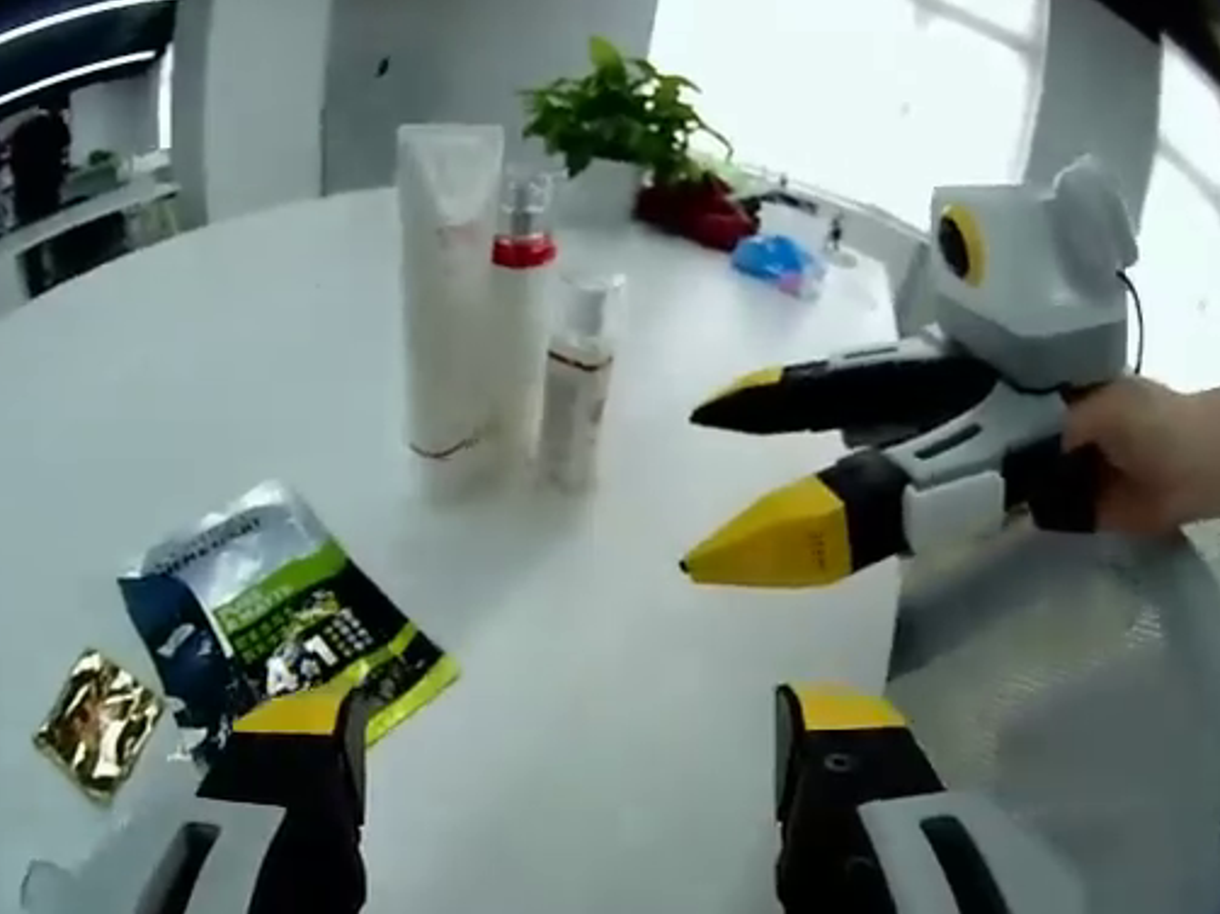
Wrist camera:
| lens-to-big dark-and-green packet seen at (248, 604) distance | 20.0 cm. |
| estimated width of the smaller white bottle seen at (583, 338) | 2.9 cm. |
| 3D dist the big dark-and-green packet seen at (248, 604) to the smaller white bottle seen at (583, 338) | 20.0 cm. |
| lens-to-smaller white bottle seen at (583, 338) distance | 23.4 cm. |
